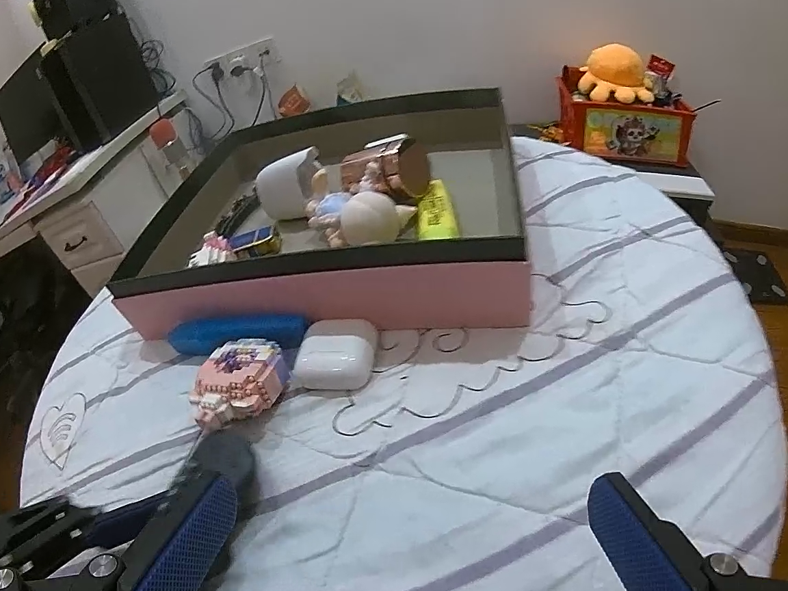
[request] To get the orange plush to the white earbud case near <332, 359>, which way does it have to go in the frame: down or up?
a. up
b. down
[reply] b.
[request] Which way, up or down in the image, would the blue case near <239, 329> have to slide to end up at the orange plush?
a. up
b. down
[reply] a.
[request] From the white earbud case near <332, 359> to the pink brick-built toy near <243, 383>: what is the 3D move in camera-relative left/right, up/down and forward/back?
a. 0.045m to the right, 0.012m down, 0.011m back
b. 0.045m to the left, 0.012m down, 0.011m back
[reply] b.
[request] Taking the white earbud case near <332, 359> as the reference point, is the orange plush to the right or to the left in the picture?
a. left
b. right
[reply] b.
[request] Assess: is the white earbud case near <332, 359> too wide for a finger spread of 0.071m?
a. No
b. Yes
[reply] a.
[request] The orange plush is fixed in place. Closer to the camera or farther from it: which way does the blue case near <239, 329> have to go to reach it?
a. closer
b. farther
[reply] b.
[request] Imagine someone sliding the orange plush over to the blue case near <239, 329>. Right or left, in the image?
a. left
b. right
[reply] a.
